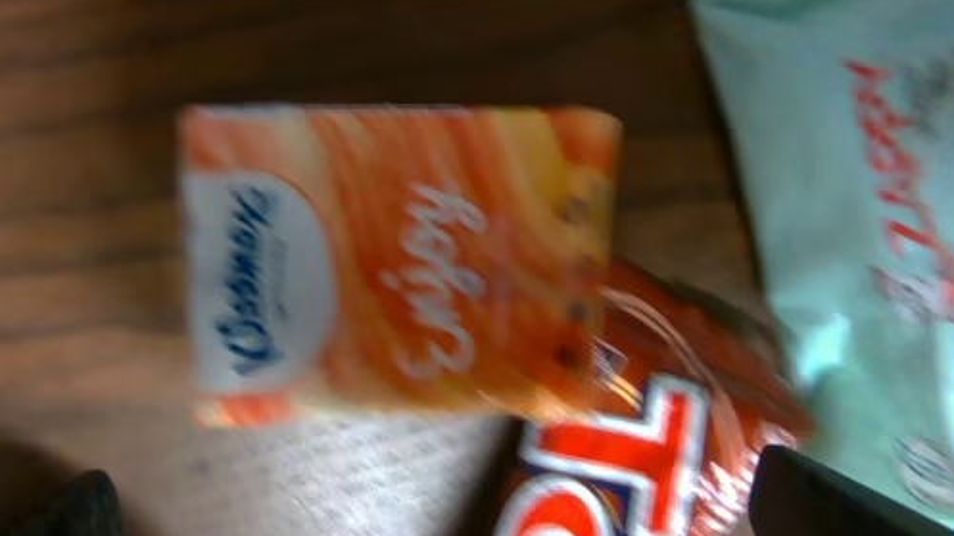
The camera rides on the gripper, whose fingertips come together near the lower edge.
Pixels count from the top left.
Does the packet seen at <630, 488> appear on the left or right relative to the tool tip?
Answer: Right
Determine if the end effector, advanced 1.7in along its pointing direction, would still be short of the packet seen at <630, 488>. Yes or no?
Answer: No
